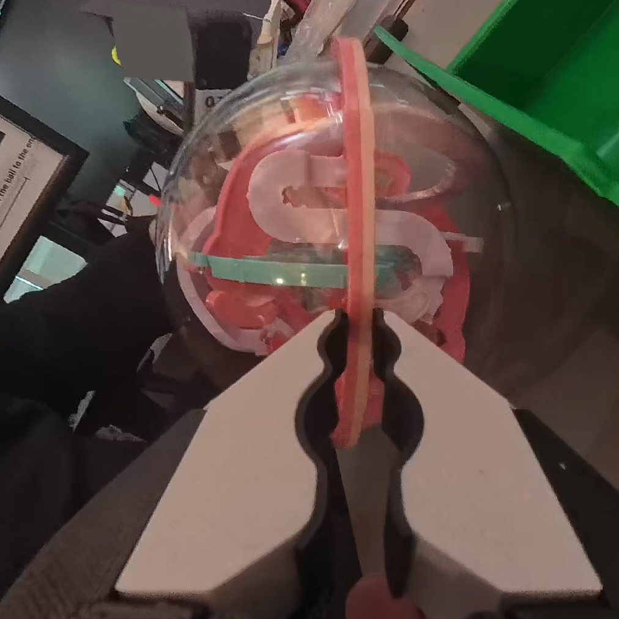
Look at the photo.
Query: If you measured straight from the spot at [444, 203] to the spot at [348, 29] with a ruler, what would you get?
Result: 72.9 cm.
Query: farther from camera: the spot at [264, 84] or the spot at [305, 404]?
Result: The spot at [264, 84].
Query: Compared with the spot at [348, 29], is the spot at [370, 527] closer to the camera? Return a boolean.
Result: True
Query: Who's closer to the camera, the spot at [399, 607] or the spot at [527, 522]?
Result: The spot at [527, 522].
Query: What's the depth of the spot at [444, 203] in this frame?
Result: 15.6 cm.
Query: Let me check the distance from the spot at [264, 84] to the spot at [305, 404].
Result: 11.9 cm.
